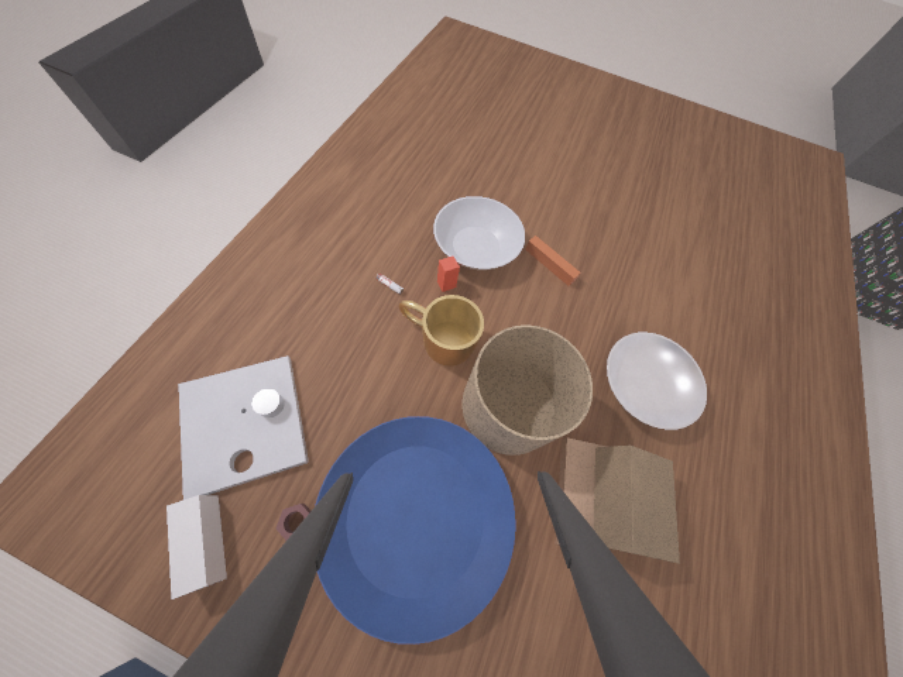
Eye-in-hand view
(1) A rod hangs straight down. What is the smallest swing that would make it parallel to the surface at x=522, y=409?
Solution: 90 degrees
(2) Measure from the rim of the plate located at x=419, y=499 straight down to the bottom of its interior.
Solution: 2.5 centimeters
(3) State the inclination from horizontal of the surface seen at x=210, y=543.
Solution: 90 degrees
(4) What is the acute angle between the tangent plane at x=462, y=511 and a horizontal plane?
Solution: 0 degrees
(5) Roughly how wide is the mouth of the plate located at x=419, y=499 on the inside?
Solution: 21.3 centimeters
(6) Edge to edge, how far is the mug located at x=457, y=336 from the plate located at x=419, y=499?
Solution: 7.7 centimeters
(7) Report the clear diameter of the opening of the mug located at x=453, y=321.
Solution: 6.8 centimeters
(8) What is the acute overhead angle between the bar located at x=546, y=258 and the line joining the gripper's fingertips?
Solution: 47 degrees
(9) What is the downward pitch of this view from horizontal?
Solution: 64 degrees
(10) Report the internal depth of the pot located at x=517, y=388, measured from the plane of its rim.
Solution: 10.8 centimeters
